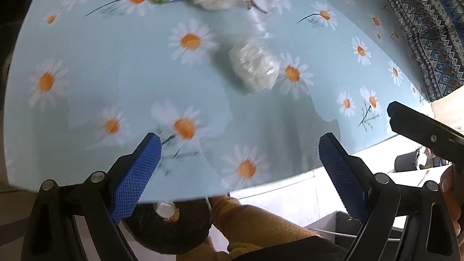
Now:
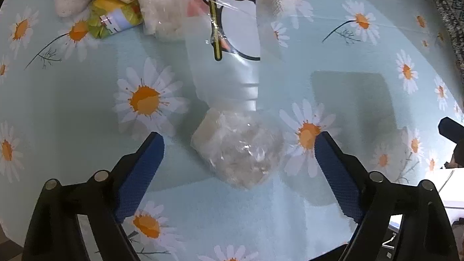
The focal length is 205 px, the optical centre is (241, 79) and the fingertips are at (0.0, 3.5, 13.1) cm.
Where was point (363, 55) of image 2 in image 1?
[325, 35]
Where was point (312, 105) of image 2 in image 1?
[292, 56]
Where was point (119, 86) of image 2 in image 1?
[172, 32]
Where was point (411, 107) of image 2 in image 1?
[365, 74]
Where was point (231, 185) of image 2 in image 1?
[247, 91]
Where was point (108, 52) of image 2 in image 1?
[164, 12]
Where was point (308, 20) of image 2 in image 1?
[288, 10]
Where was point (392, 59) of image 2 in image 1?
[348, 41]
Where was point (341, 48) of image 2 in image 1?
[310, 29]
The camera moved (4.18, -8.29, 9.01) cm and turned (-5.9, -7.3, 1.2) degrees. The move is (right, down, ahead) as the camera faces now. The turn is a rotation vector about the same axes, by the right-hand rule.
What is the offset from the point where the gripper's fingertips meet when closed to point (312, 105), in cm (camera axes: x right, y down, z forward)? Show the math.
Same point in image 1: (292, 56)
Lens distortion: small
Without the rotation = (292, 56) rotated by (5.9, 7.3, -1.2) degrees = (321, 31)
Disparity in y = 31 − 105 = -74 px
Pixels from centre = 31 − 79 = -48 px
Depth = (focal length × move down − pixels from centre × move ahead) ÷ disparity = (205 × (-8.29) − (-48) × 9.01) ÷ (-74) = (-1699.45 − (-432.48)) ÷ (-74) = -1266.97 ÷ (-74) = 17.1 cm
Right of the camera ≈ 6.2 cm
Down from the camera ≈ 2.3 cm
Offset = (right, down, depth) − fingertips = (6.2, 2.3, 17.1) − (0.0, 3.5, 13.1) = (6.2, -1.2, 4.0) cm
Is that point where the fingertips would close? no
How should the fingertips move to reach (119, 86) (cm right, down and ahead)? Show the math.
Same point in image 1: (172, 32)
Lens distortion: too large to triangulate
Depth ≈ 13.9 cm
Right of the camera ≈ -9.5 cm
Down from the camera ≈ 0.5 cm
Offset = (right, down, depth) − fingertips = (-9.5, 0.5, 13.9) − (0.0, 3.5, 13.1) = (-9.5, -3.0, 0.8) cm
Is that point where the fingertips would close? no
